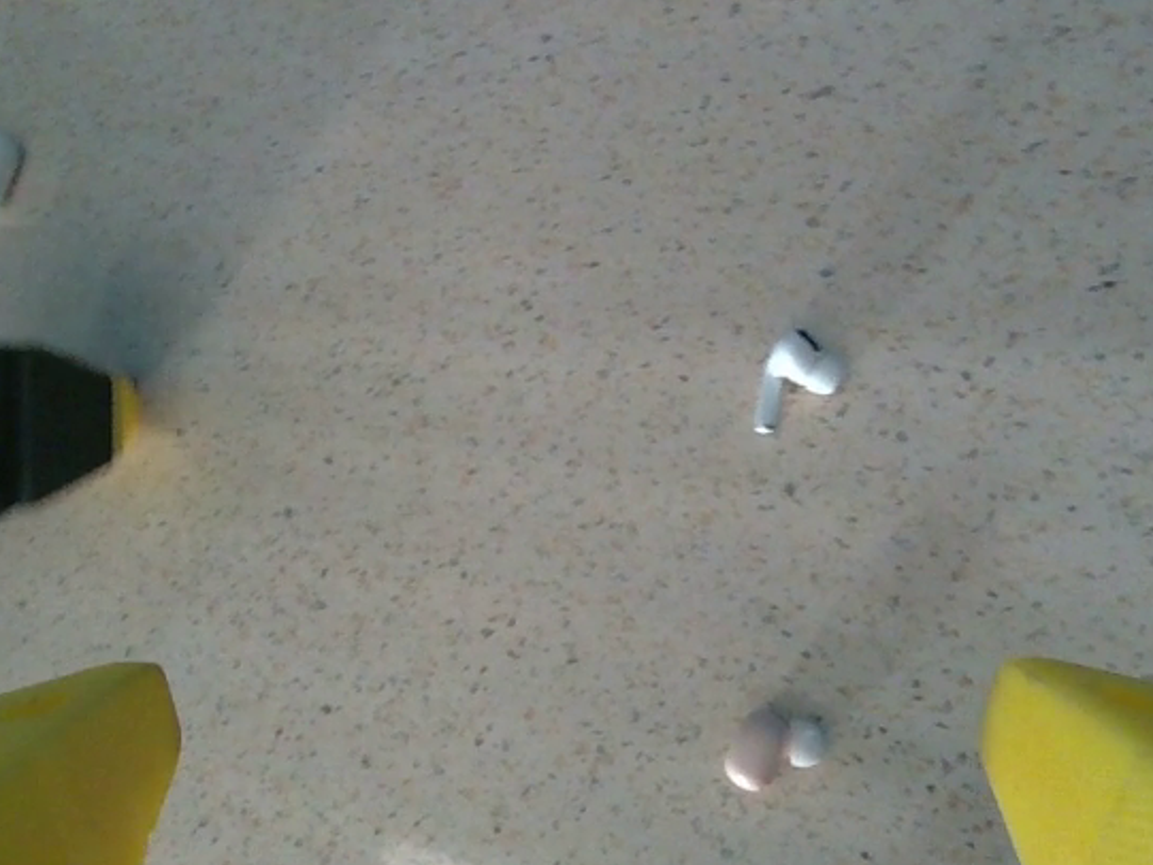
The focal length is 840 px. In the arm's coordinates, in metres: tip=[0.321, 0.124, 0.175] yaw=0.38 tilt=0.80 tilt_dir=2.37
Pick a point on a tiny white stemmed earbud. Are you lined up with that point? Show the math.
Tiny white stemmed earbud: at (796, 376)
Going straight down, the gripper lands at: (795, 643)
Offset right in the image ≈ 0.008 m
Offset up in the image ≈ 0.076 m
Image right, in the arm's axes = (cos(yaw), sin(yaw)) = (cos(0.38), sin(0.38)) = (0.929, 0.371)
Image up, in the arm's axes = (-sin(yaw), cos(yaw)) = (-0.371, 0.929)
Move = offset right × image right + offset up × image up = 0.008 × (0.929, 0.371) + 0.076 × (-0.371, 0.929) = (-0.021, 0.074) m
New position = tip + move = (0.321, 0.124) + (-0.021, 0.074) = (0.300, 0.198) m
Distance to move = √((-0.021)² + 0.074²) = 0.077 m
Lined up (within 0.02 m)? 0.077 ≥ 0.02, so no
